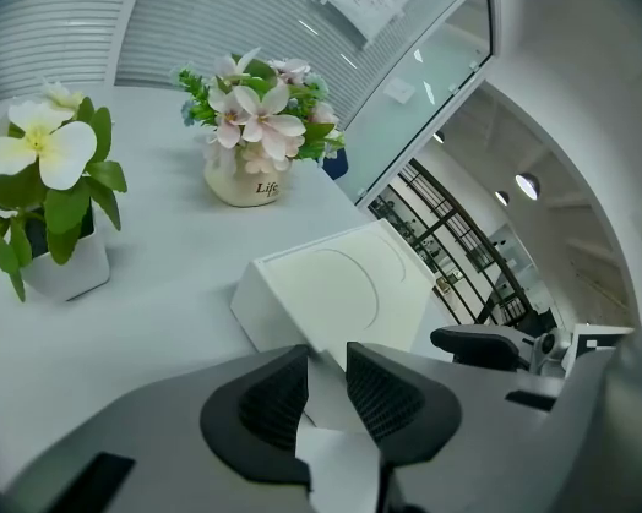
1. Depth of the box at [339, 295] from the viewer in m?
0.15 metres.
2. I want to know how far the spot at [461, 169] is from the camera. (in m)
3.51 metres.
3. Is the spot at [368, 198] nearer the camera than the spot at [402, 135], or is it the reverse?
The spot at [402, 135].
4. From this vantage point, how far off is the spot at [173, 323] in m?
0.12 metres.
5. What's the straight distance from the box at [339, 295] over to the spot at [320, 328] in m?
0.04 metres.
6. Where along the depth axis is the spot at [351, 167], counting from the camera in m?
2.03 metres.
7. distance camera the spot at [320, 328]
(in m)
0.12 metres.
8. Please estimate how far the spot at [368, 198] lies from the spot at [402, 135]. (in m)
0.79 metres.
